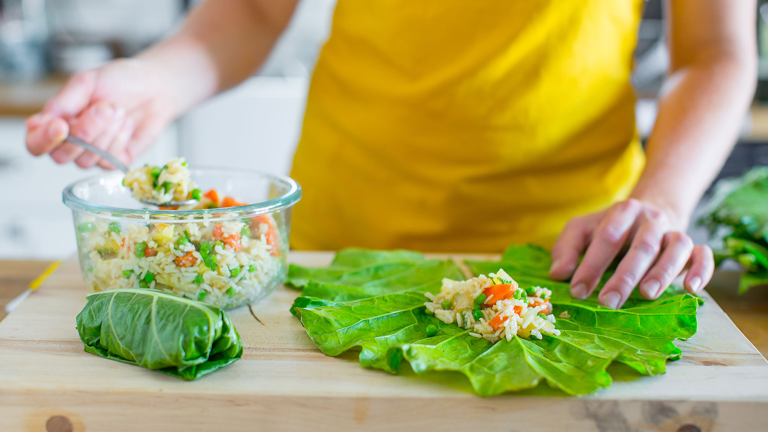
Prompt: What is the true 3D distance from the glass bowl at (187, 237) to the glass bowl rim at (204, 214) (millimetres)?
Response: 21 millimetres.

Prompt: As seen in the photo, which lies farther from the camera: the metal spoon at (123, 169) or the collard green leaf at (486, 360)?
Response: The metal spoon.

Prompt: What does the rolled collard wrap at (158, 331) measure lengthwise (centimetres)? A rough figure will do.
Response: 11 centimetres.

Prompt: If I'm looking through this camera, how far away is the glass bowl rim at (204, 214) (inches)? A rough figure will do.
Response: 26 inches.

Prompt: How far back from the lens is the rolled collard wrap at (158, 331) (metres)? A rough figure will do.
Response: 0.60 metres.

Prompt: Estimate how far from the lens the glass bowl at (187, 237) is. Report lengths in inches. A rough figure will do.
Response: 26 inches.

